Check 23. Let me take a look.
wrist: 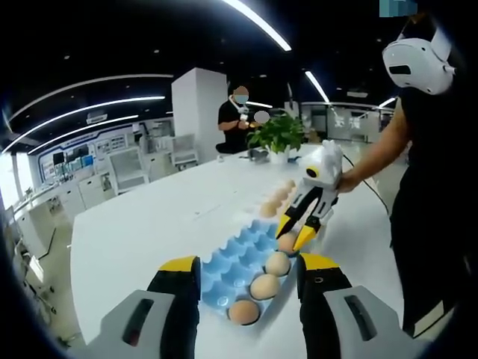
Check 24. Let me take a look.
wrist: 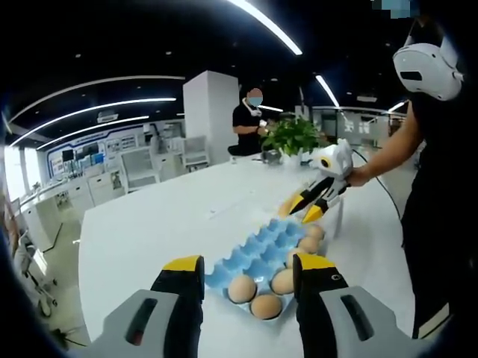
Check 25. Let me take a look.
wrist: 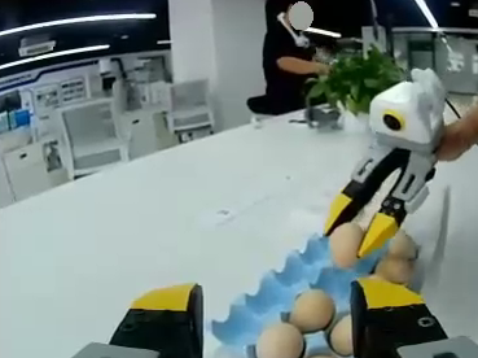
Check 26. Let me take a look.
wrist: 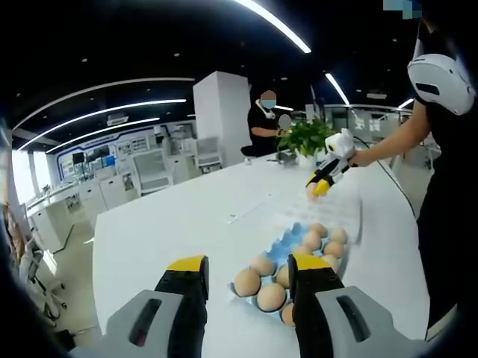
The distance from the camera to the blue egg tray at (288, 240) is 321 mm.
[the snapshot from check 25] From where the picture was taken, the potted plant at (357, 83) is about 821 mm away.
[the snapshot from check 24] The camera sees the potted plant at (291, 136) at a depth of 889 mm.
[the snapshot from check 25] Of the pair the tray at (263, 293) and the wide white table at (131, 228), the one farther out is the wide white table.
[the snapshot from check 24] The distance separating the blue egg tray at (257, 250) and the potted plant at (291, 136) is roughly 769 mm.
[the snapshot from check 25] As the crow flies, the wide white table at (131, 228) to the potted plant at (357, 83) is 803 mm.
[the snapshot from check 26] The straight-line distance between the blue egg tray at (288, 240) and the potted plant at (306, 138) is 701 mm.
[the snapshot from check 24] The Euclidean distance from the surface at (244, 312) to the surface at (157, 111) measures 6831 mm.
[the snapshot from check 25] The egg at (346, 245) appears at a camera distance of 248 mm.
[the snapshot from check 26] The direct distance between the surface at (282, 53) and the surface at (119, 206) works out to 3805 mm.
